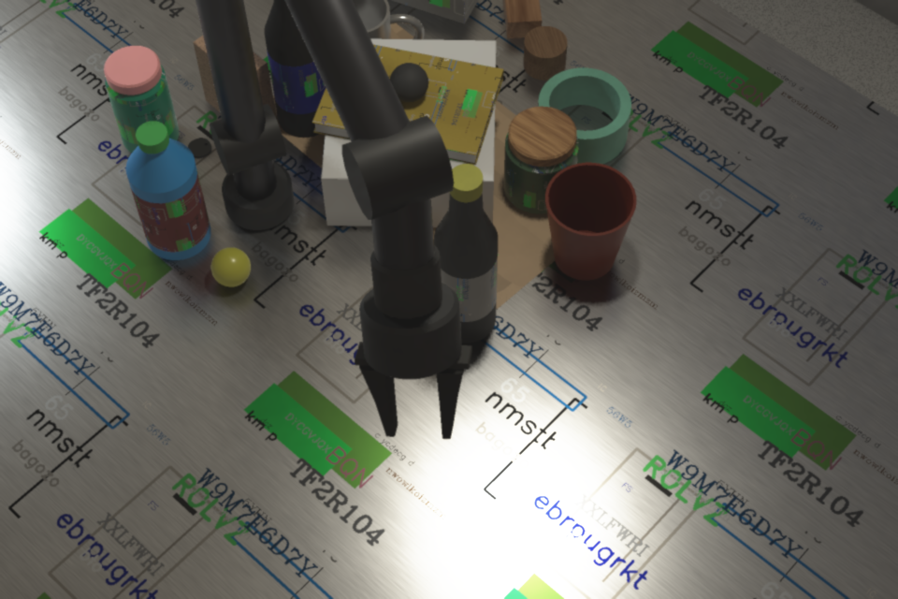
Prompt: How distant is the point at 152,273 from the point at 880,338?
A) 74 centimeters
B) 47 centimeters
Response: A

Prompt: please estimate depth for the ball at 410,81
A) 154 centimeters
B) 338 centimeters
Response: A

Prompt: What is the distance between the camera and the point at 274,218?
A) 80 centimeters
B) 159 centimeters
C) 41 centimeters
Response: B

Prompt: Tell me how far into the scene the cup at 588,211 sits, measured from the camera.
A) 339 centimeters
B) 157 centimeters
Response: B

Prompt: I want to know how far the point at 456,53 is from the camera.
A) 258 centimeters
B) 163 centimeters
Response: B

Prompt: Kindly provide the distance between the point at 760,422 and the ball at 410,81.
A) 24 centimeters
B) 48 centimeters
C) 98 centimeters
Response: B

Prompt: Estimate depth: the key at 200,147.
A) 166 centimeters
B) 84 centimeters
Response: A

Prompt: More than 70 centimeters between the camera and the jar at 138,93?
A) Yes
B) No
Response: A

